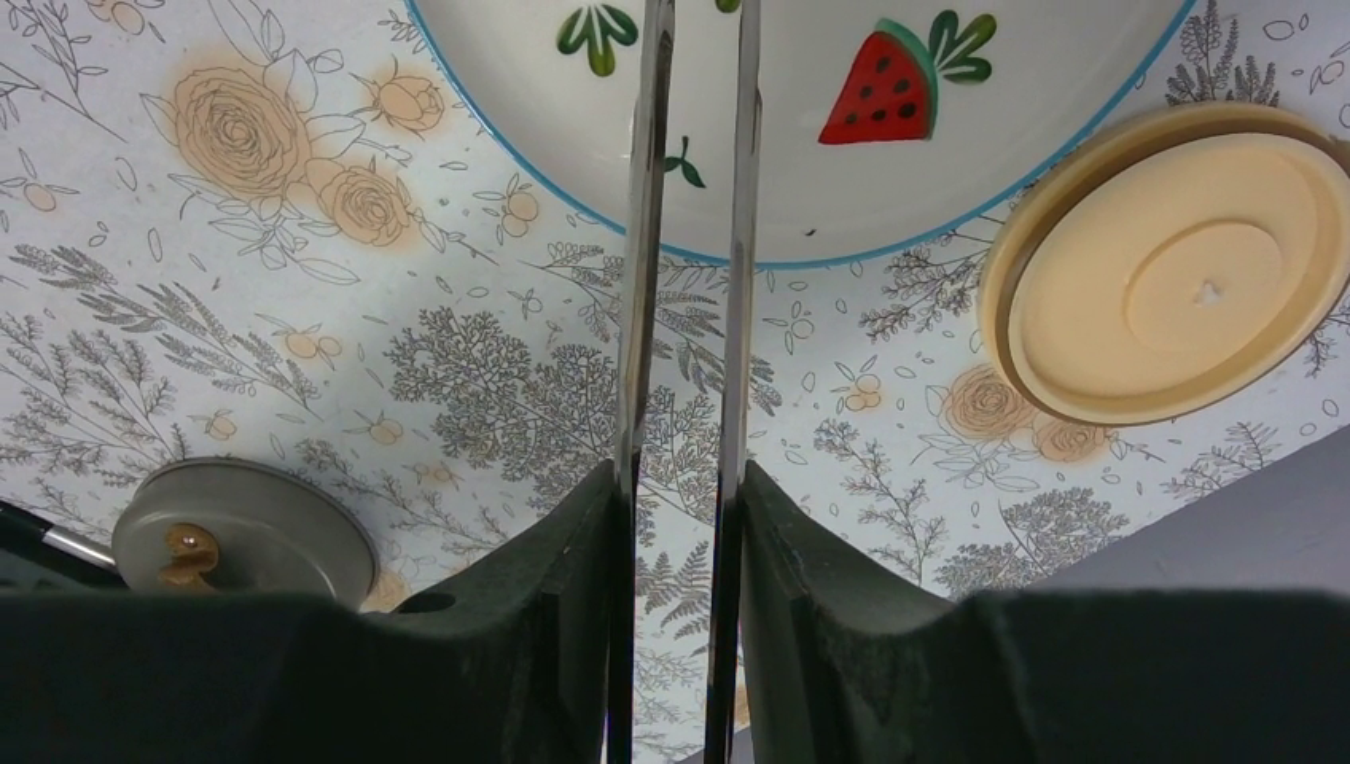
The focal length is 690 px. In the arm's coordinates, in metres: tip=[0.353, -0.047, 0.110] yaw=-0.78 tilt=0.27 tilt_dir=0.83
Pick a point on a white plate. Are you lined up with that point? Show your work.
White plate: pixel (860, 198)
Where the gripper would land: (684, 264)
Gap right in the image: about 0.054 m
Gap up in the image: about 0.028 m
Image right, in the arm's axes = (cos(yaw), sin(yaw)) = (cos(-0.78), sin(-0.78)) = (0.711, -0.703)
Image up, in the arm's axes = (-sin(yaw), cos(yaw)) = (0.703, 0.711)
Move = gap right * image right + gap up * image up = 0.054 * (0.711, -0.703) + 0.028 * (0.703, 0.711) = (0.058, -0.018) m
Goal = tip + move = (0.353, -0.047) + (0.058, -0.018) = (0.411, -0.065) m
Length of the move = sqrt(0.058^2 + (-0.018)^2) = 0.061 m
Lined up (within 0.02 m)? 0.061 >= 0.02, so no
